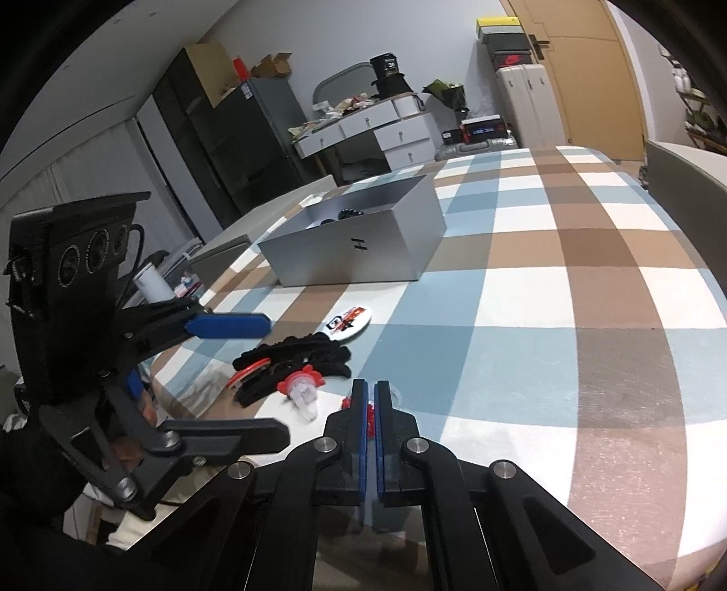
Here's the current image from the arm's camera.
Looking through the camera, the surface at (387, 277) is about 23.9 centimeters away.
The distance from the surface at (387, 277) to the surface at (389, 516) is 18.5 centimeters.
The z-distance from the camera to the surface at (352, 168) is 194.3 centimeters.
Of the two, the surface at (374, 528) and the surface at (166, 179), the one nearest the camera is the surface at (374, 528).
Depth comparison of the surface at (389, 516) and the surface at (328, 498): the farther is the surface at (389, 516).
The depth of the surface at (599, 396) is 9.5 centimeters.
